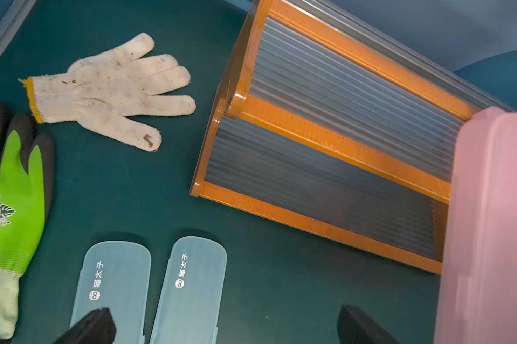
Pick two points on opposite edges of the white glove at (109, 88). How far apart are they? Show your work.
Physical span ≈ 13.1 cm
Opposite edges: (96, 55), (131, 144)
Span in the image = √((131 − 96)² + (144 − 55)²) = 96 px
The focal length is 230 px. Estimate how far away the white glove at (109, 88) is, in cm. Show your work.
Depth = focal length × physical span / span in the image = 230 × 13.1 / 96 = 31.4 cm
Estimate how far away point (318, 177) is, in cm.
38.9
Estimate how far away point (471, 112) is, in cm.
31.0
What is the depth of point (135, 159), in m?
0.32
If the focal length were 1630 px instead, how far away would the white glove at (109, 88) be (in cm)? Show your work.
Depth = focal length × physical span / span in the image = 1630 × 13.1 / 96 = 222.4 cm
